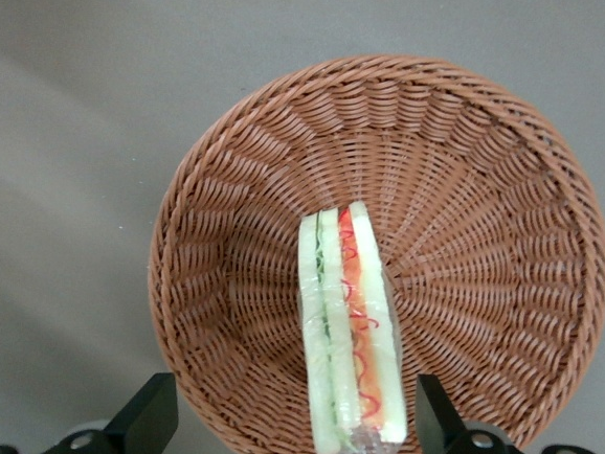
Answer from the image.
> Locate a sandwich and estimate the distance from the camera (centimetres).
(349, 340), 21.9 cm
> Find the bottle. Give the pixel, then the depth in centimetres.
The camera can't see the bottle from here.
